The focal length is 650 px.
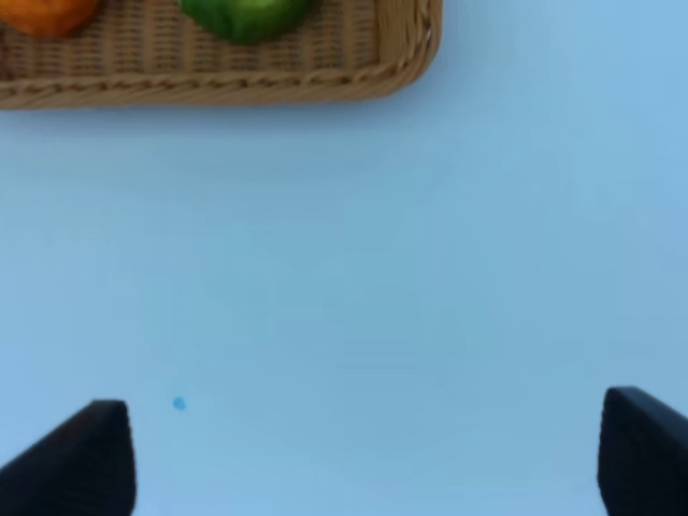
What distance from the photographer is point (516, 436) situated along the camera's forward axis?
36.0cm

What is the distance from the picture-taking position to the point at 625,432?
108 millimetres

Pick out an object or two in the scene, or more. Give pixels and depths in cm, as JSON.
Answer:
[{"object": "tan basket", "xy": [215, 86], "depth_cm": 34.2}]

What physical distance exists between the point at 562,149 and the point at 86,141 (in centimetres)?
29.2

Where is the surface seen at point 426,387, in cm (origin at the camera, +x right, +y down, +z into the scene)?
(4.7, 7.1, 36.8)

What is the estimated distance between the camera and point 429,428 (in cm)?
36.3

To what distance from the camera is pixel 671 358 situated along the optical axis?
365 mm

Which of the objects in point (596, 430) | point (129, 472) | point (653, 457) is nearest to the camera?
point (653, 457)

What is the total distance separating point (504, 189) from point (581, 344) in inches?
3.93

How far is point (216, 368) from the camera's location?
0.375 m

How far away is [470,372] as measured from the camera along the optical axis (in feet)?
1.208

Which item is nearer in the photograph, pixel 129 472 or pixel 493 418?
pixel 129 472

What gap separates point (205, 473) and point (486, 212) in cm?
22.0

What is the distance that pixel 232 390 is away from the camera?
1.219 feet

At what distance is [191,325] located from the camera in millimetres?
381

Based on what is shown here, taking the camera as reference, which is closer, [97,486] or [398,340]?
[97,486]

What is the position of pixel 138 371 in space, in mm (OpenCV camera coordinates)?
(-118, 63, 376)

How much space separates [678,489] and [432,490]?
0.278 metres
